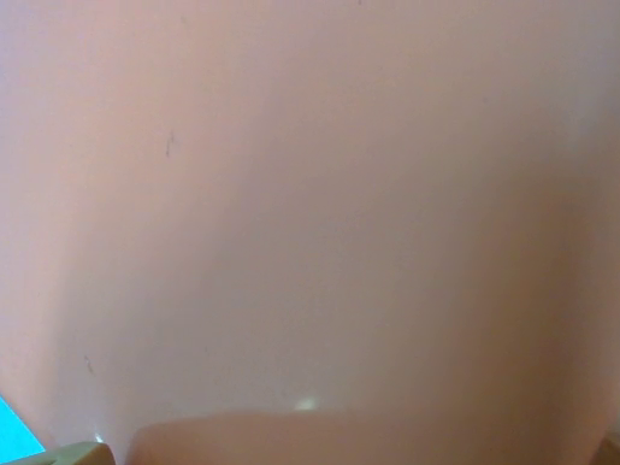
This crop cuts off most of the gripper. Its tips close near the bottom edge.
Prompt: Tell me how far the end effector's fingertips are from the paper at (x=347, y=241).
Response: Roughly 43mm

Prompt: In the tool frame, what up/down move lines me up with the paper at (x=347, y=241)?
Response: Up by 42mm

